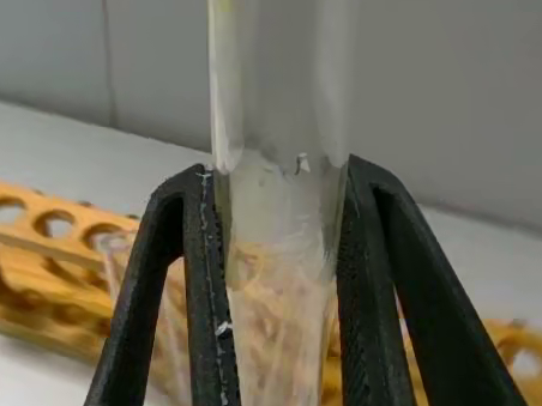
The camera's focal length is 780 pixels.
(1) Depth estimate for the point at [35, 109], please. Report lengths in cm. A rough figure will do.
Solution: The depth is 65 centimetres.
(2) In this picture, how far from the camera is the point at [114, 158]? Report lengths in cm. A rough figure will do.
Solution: 60 centimetres.
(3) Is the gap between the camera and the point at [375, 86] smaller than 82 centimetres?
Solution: Yes.
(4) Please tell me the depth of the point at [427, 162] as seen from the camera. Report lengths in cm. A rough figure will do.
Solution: 56 centimetres.
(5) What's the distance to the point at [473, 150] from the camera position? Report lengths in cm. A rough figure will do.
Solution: 54 centimetres or so.
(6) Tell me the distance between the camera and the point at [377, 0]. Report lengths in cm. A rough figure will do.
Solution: About 50 centimetres from the camera.
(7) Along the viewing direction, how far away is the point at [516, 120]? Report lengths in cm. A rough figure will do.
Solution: Roughly 52 centimetres from the viewpoint.
